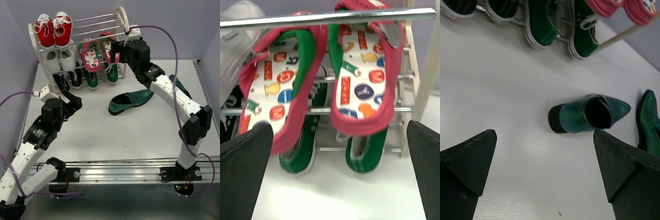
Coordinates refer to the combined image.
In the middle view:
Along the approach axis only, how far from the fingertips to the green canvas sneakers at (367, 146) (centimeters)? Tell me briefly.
Estimated 11.6 centimetres.
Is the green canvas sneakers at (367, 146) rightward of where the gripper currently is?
Yes
